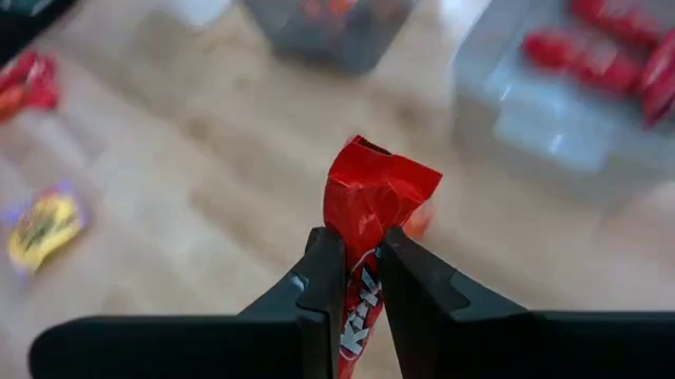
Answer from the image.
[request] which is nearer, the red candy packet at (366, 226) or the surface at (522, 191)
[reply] red candy packet at (366, 226)
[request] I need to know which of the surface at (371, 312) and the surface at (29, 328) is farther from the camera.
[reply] surface at (29, 328)
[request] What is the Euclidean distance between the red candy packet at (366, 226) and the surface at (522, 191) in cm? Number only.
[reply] 19
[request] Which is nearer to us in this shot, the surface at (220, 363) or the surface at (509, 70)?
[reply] surface at (220, 363)
